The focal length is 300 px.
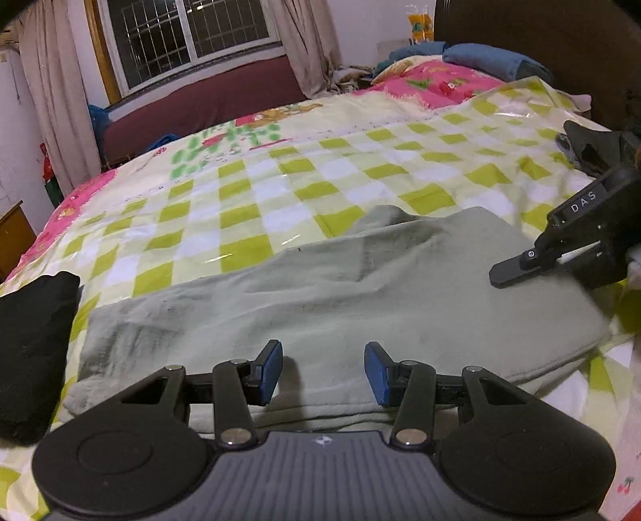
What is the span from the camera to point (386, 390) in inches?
3.97

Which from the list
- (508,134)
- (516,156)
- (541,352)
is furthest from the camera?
(508,134)

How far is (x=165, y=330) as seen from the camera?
195 millimetres

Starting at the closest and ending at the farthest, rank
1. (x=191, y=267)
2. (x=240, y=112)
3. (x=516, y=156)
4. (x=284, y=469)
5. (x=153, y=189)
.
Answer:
(x=284, y=469)
(x=191, y=267)
(x=516, y=156)
(x=153, y=189)
(x=240, y=112)

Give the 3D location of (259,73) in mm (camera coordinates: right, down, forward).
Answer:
(-441, -1434, 1707)

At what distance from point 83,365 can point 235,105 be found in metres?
2.098

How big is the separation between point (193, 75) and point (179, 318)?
7.526 ft

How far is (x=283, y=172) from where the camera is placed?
47.4 centimetres

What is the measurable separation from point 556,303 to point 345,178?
32.4 centimetres

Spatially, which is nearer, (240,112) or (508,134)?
(508,134)

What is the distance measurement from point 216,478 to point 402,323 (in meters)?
0.146

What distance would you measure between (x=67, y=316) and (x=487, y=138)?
762mm

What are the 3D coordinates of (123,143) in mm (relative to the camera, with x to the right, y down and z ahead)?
(-1462, -991, 1676)

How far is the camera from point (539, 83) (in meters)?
0.534

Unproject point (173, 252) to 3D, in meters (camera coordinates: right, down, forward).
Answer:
(-0.177, -0.031, 0.323)

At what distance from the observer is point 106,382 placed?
0.500ft

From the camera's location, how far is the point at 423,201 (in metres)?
0.327

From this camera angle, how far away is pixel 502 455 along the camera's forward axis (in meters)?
0.047

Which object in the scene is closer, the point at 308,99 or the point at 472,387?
the point at 472,387

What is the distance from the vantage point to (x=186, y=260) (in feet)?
0.977

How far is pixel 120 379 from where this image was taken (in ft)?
0.514

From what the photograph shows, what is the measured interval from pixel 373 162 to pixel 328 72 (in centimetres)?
189.4

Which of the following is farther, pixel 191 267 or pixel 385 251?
pixel 191 267
